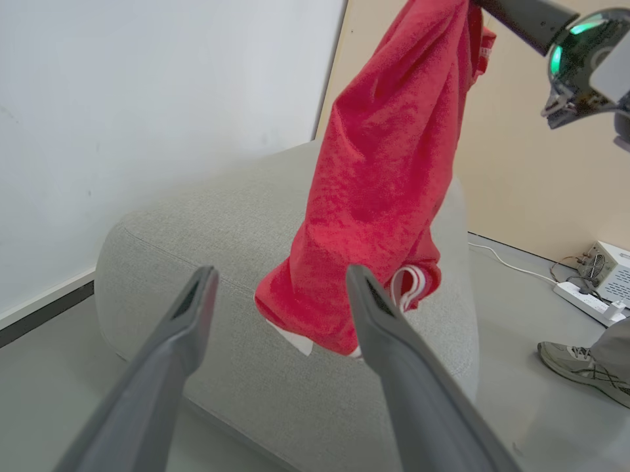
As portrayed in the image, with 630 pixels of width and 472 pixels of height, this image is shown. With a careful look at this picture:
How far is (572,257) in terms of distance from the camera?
152.9 centimetres

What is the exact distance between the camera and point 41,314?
1.910 ft

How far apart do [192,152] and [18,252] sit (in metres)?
0.49

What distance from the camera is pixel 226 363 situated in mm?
389

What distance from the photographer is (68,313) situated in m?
0.64

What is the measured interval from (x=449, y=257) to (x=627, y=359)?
24.51 inches

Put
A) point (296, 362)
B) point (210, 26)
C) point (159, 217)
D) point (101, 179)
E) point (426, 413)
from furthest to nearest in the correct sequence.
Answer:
point (210, 26), point (101, 179), point (159, 217), point (296, 362), point (426, 413)

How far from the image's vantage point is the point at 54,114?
494mm

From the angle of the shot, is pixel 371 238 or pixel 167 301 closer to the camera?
pixel 371 238

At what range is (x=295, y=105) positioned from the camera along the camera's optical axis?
1397 mm

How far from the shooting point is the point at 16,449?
39.8 cm

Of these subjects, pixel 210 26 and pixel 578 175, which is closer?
pixel 210 26

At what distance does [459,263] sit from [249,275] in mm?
351

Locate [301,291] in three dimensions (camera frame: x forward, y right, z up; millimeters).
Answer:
(230, -10, -40)

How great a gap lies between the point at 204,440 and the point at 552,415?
77.6 cm

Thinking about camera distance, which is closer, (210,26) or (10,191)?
(10,191)

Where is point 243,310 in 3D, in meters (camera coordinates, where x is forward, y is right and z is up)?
(0.378, -0.087, -0.091)

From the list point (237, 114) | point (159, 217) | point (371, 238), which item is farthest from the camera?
point (237, 114)

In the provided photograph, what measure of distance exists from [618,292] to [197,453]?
1.58 meters

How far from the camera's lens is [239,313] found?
0.38 metres

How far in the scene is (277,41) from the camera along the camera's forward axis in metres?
1.06

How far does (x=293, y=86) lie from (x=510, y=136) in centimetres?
92.3

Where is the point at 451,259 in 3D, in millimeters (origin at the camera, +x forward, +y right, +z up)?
(540, 218, -39)
